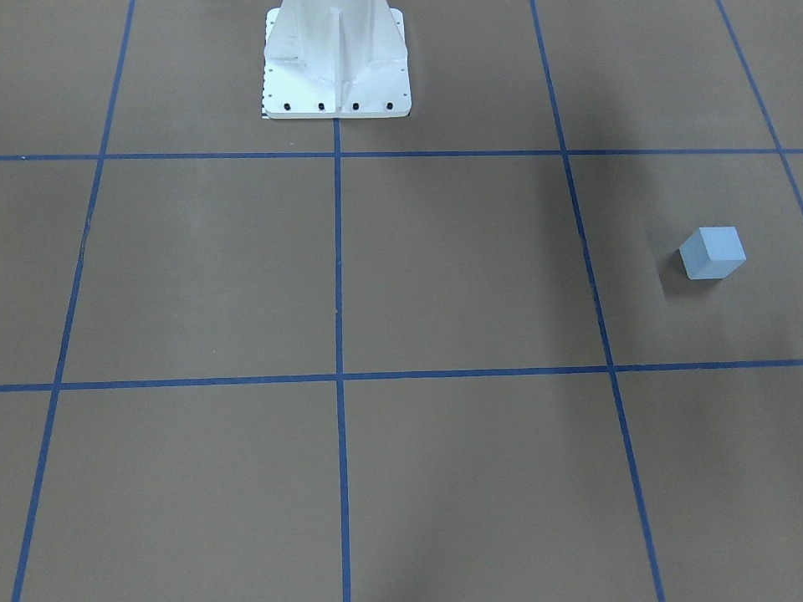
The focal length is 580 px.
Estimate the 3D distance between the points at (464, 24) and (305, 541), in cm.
97.9
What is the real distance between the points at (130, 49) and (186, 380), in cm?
66.1
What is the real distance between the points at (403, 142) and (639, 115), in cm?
44.7
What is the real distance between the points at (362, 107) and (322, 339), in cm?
43.8
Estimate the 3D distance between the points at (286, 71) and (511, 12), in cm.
47.8
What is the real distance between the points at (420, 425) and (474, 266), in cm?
27.2
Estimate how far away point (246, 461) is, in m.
0.781
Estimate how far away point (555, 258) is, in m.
0.931
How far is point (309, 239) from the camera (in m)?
0.927
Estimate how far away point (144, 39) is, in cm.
108.2
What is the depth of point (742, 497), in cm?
78.8
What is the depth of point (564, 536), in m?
0.758
